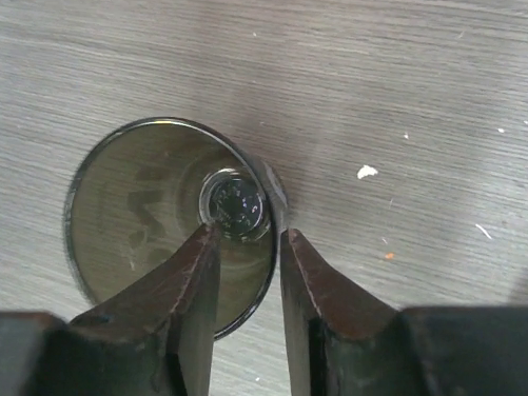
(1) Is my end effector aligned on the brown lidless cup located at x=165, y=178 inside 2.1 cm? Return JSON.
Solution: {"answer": false}
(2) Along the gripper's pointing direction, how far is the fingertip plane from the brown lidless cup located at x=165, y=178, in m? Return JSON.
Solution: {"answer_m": 0.055}
